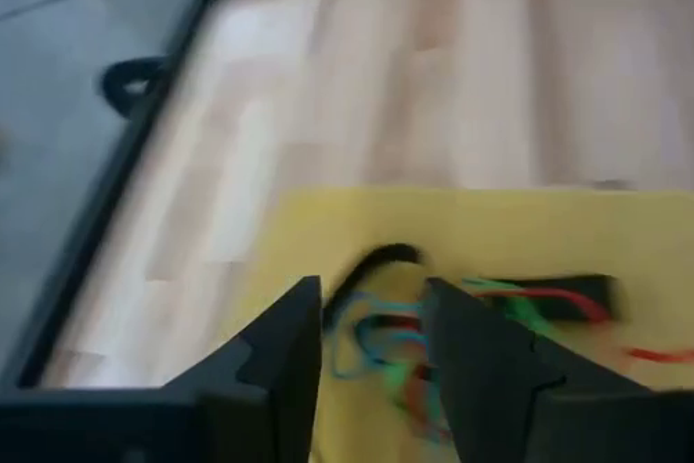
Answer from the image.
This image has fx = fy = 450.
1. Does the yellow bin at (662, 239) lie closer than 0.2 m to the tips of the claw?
Yes.
